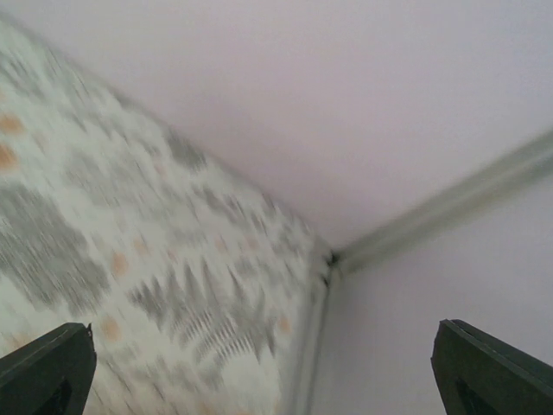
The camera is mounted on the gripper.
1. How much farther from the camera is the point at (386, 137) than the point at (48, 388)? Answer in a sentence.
It's 12.1 inches deeper.
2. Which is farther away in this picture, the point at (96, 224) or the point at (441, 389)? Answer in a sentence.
The point at (96, 224) lies farther out.
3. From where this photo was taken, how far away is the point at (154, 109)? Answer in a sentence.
It's 16.8 inches away.
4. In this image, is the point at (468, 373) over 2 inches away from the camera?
Yes
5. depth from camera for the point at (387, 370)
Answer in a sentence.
The camera is 14.5 inches from the point at (387, 370).
